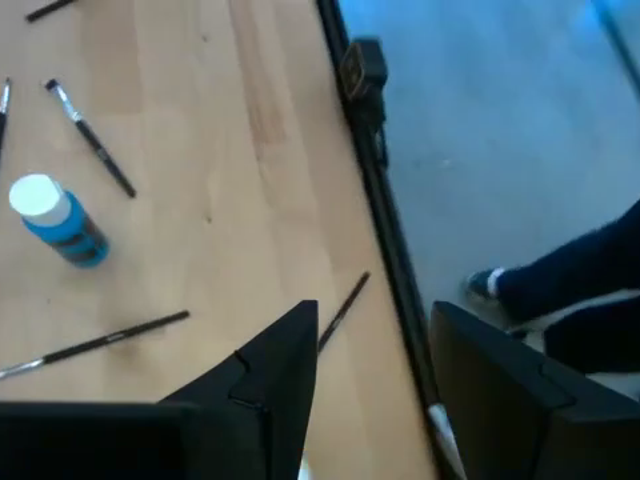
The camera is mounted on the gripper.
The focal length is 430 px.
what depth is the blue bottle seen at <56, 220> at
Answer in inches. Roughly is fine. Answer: 11 inches
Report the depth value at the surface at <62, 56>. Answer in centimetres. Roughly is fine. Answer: 40 centimetres
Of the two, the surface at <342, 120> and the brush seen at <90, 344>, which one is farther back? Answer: the surface at <342, 120>
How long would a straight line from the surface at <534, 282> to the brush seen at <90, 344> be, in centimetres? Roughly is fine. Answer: 103 centimetres
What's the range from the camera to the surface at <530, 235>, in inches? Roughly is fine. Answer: 56 inches
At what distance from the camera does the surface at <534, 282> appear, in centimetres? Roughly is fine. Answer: 107 centimetres
